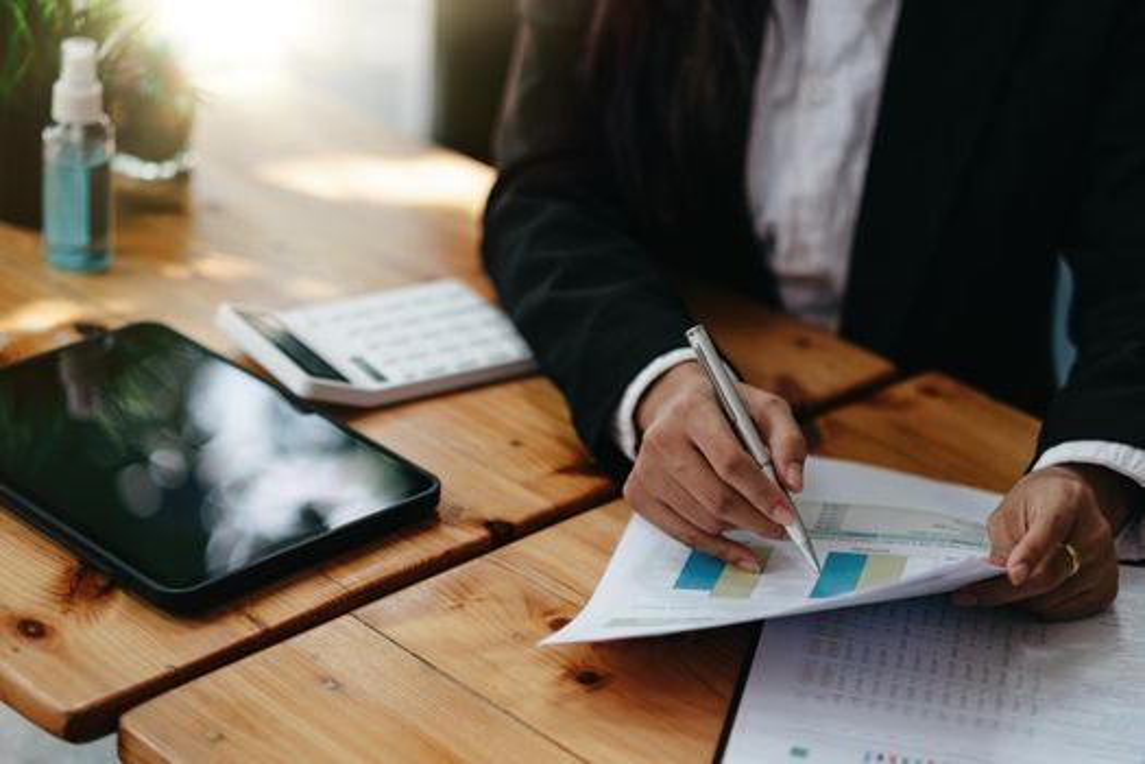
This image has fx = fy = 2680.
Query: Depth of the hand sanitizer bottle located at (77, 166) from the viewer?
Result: 5.5 feet.
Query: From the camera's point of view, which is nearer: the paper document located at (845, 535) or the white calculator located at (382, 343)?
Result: The paper document.
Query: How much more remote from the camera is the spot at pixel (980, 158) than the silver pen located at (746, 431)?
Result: 1.1 feet.
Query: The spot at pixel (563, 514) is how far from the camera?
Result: 4.9 feet.
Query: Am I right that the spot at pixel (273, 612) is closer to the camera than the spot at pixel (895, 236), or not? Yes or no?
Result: Yes.
